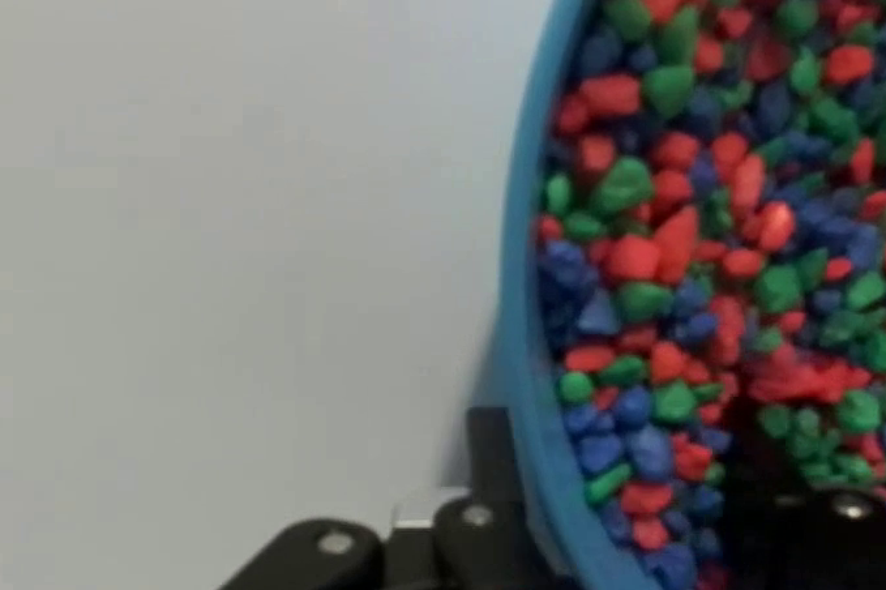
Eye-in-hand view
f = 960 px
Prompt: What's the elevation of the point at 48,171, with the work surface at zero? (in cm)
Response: roughly 0 cm

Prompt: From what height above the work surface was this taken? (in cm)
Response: roughly 17 cm

